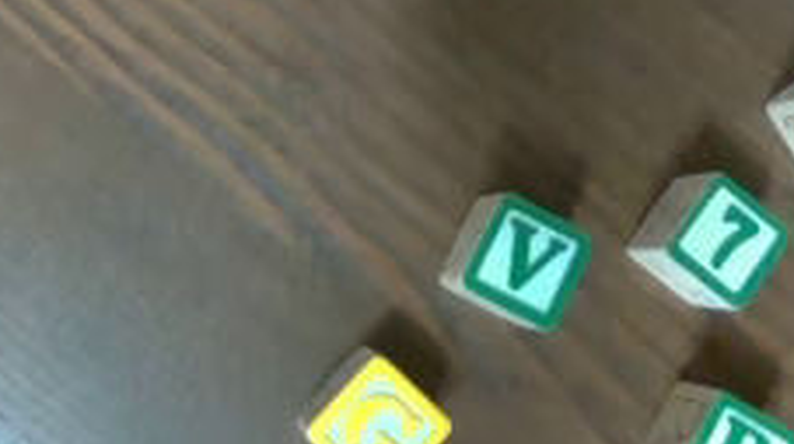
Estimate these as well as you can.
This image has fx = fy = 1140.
Q1. If you packed items into a bag while scanning the picture left to right, would the green-framed cube at (708, 242) go in after the yellow block at (383, 428)?
A1. yes

Q2. If the green-framed cube at (708, 242) must end up exactly halfway across the photo, which way does it travel, right or left?
A2. left

